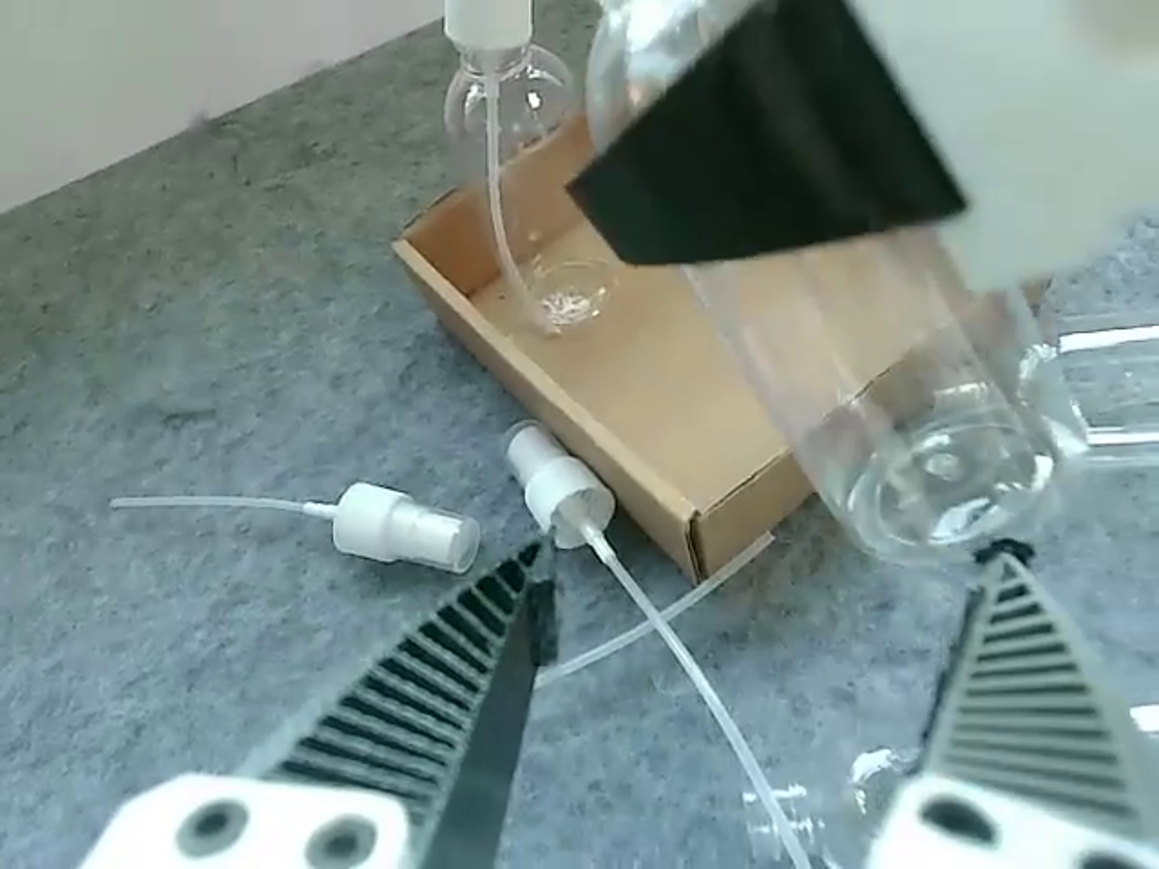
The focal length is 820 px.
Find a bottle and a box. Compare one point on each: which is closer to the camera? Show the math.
Bottle: at (513, 100), depth ≈ 22.8 cm
Box: at (641, 390), depth ≈ 27.6 cm
Comparison: 22.8 < 27.6
Closer: bottle
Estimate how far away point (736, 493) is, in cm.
20.7
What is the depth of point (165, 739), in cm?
24.6
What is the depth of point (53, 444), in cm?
32.2
